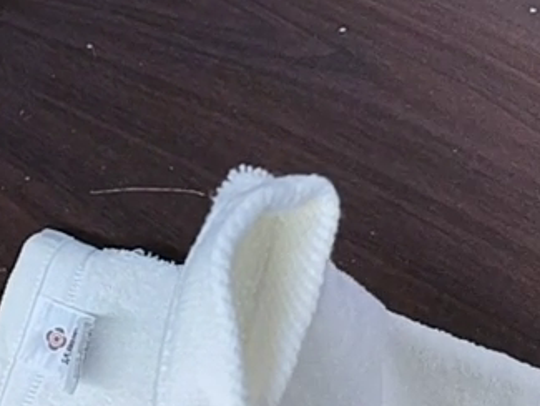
**Tell me if the surface at 4,87 is nearer to the camera than 4.9 inches.
Options: No | Yes**
No

**Can you tell how far the surface at 72,150 is from the camera?
Options: 10.7 inches | 6.9 inches | 16.6 inches | 4.4 inches**
10.7 inches

**Depth-wise, which is further back, the surface at 379,381 or the surface at 481,113?
Options: the surface at 379,381 | the surface at 481,113**
the surface at 481,113

